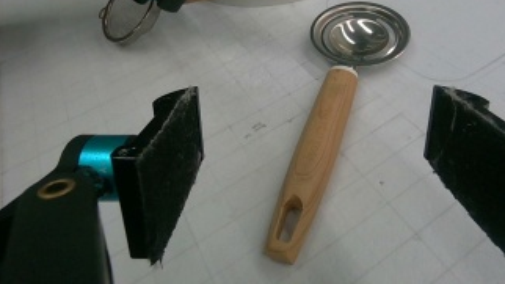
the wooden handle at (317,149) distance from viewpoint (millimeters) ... 183
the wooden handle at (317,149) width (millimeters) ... 21
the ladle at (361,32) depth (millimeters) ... 253
